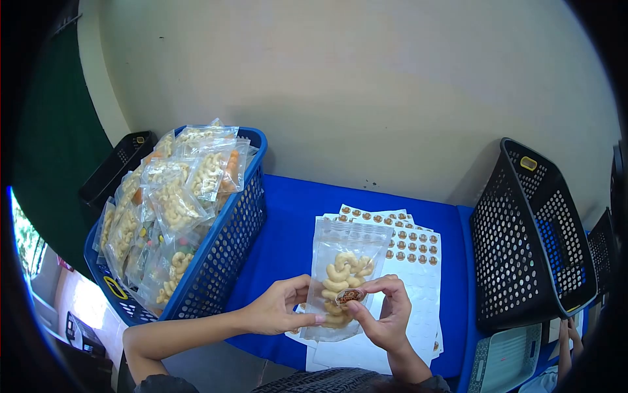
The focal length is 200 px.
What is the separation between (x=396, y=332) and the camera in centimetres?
18.1

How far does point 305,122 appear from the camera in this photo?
24.17 inches

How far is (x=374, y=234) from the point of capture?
0.23 meters

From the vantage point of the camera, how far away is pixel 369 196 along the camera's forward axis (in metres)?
0.74

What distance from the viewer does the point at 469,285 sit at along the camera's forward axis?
454mm

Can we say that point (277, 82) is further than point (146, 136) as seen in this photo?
No

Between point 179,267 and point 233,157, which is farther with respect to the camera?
point 233,157

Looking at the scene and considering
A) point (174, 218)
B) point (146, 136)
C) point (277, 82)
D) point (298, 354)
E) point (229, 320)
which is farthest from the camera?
point (146, 136)

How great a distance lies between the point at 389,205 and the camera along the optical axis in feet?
2.33

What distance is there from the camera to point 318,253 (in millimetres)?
221

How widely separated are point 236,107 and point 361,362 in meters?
0.88

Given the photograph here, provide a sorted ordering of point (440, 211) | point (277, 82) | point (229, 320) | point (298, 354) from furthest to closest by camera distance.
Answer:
point (440, 211), point (277, 82), point (298, 354), point (229, 320)

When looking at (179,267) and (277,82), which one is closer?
(179,267)

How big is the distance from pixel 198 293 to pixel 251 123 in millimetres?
548

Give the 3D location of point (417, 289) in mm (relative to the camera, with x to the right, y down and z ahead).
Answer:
(291, 295, 491)

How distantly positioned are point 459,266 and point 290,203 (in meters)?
0.63

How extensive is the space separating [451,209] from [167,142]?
3.369 ft

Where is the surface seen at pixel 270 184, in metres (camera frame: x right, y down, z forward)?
(-0.193, -0.023, 0.775)

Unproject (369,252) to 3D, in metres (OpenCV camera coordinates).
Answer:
(0.061, 0.075, 0.232)

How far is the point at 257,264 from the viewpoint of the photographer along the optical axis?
0.56 meters

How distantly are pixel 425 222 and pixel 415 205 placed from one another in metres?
0.08

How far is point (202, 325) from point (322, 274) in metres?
0.17

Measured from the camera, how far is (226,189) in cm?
37.0
